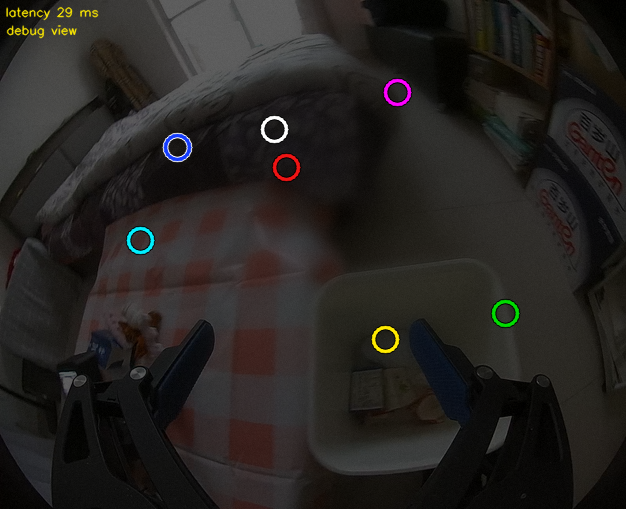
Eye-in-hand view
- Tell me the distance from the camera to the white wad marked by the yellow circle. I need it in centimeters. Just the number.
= 42.0
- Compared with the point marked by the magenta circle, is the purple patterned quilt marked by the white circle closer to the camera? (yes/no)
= yes
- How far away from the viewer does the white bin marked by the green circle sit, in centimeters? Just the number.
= 19.8
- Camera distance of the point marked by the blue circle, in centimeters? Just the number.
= 45.9
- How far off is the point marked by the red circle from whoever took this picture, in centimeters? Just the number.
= 43.7
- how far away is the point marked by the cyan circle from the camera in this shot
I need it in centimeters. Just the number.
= 44.5
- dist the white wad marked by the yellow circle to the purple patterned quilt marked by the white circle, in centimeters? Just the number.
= 44.4
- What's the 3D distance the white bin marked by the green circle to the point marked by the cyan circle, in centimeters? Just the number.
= 65.8
